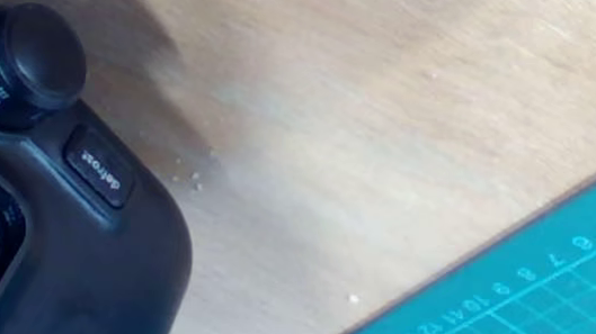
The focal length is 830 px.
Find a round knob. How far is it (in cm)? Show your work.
Position in the image: (19, 63)
Endpoints: (3, 7), (33, 124)
Apparent size = √((33 − 3)² + (124 − 7)²) = 121 px
Real size ≈ 3.7 cm
Depth = focal length × real size ÷ apparent size = 830 × 3.7 ÷ 121 = 25.4 cm
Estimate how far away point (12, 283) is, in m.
0.249
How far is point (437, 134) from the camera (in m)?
0.321
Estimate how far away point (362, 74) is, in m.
0.312
